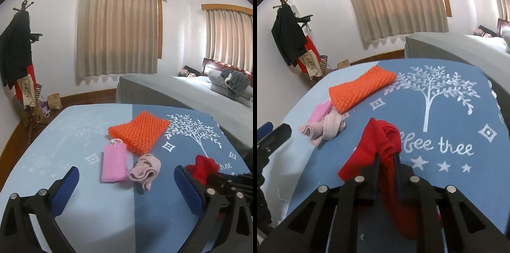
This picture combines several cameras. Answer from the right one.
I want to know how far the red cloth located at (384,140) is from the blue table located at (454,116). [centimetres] Roughly 11.3 centimetres in a straight line.
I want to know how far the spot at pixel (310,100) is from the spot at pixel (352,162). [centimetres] Roughly 30.1 centimetres in a straight line.
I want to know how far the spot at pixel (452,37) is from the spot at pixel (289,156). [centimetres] Roughly 150.1 centimetres in a straight line.
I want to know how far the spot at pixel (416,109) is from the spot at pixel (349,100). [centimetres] Roughly 11.8 centimetres in a straight line.
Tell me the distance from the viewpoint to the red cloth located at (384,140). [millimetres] I'd estimate 111 millimetres.
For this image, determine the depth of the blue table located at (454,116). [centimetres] Maybe 15.1 centimetres.
